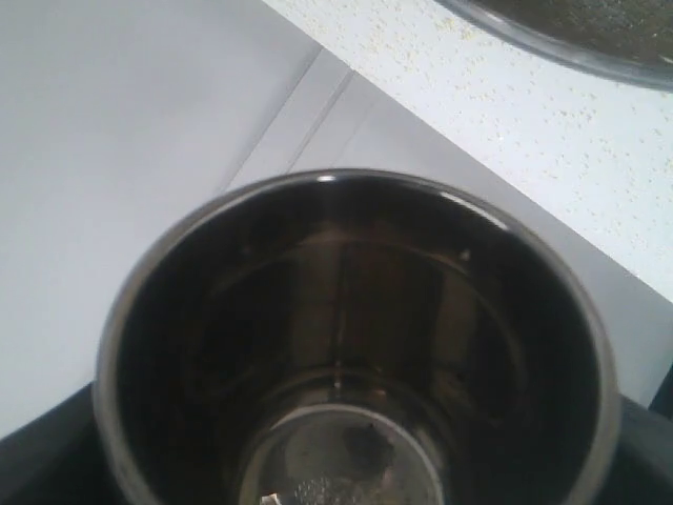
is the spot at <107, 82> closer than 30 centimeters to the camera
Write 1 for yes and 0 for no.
0

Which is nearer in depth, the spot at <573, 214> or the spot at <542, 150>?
The spot at <542, 150>

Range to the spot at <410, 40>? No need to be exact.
32 centimeters

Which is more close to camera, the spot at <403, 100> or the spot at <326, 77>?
The spot at <403, 100>

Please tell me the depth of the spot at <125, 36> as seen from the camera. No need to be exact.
75 centimeters

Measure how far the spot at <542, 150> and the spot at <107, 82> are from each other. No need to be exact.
63 centimeters

